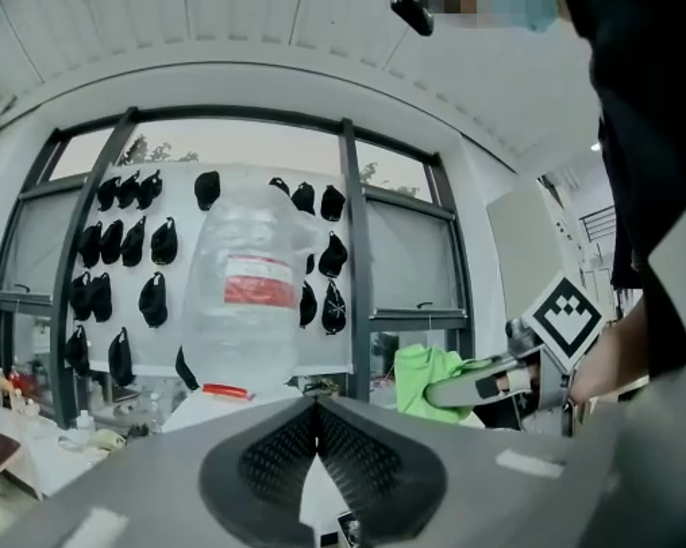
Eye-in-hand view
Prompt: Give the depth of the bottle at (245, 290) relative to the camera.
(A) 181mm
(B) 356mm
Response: B

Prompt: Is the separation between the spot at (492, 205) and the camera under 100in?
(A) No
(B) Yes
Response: B

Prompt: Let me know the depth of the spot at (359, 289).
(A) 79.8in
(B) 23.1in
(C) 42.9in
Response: C

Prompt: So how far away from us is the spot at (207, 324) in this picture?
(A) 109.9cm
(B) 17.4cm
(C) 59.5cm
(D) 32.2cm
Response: D

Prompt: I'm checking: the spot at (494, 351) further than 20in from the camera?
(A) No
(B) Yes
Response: B

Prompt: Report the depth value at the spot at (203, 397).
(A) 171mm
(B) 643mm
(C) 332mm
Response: C

